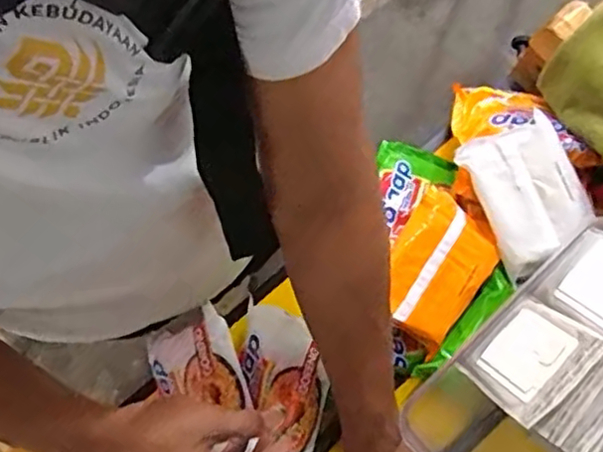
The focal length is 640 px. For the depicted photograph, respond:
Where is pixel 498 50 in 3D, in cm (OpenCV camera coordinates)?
(51.4, -46.0, 163.6)

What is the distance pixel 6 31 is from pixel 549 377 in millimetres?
343

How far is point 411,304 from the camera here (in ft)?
1.983

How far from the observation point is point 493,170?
614mm

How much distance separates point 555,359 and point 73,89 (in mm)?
318

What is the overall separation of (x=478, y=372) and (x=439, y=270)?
0.634 ft

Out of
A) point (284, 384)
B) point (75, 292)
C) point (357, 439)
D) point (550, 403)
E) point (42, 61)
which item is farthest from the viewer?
point (284, 384)

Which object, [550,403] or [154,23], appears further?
[550,403]

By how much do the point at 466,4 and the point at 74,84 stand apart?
158.6 centimetres

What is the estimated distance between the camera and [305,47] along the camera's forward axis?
28.3 cm

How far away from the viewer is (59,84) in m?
0.247

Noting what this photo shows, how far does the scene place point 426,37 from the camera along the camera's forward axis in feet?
5.694

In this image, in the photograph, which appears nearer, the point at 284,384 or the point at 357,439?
the point at 357,439

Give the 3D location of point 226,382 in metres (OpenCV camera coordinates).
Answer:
(-0.070, 0.148, 0.608)

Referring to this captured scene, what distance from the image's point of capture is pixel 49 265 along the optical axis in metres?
0.392

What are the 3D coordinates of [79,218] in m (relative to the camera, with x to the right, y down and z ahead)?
(-0.121, -0.004, 0.351)

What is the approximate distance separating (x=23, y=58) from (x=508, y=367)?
1.095 ft

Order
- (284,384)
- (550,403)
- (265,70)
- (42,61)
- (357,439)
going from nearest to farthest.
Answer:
(42,61) → (265,70) → (550,403) → (357,439) → (284,384)

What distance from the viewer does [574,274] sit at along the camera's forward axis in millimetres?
433

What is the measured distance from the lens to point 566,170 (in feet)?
1.982

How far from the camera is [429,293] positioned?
60.5 cm

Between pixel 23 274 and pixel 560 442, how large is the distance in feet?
1.108

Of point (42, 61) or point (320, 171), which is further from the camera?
point (320, 171)
